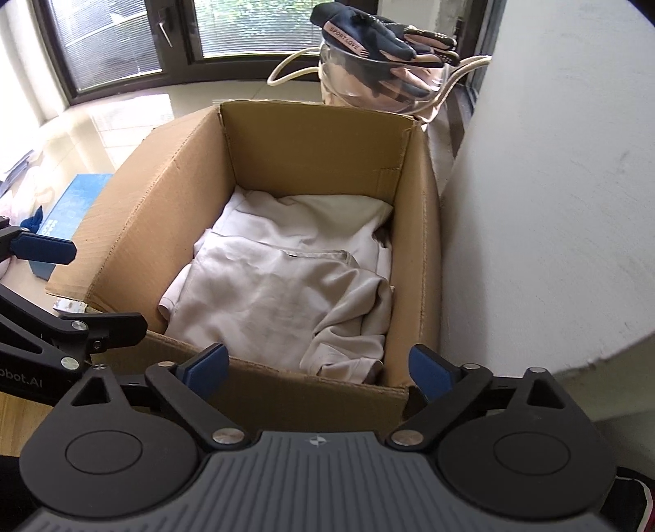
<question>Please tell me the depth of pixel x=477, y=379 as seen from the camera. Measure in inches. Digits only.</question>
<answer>3.0</answer>
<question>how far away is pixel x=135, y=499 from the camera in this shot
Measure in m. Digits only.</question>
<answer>0.031</answer>
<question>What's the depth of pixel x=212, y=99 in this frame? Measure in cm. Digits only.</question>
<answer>70.4</answer>
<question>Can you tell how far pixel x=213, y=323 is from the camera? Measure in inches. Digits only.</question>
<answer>12.2</answer>
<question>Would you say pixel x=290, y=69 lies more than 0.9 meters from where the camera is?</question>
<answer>No</answer>
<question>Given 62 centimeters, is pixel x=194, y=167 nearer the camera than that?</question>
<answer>Yes</answer>
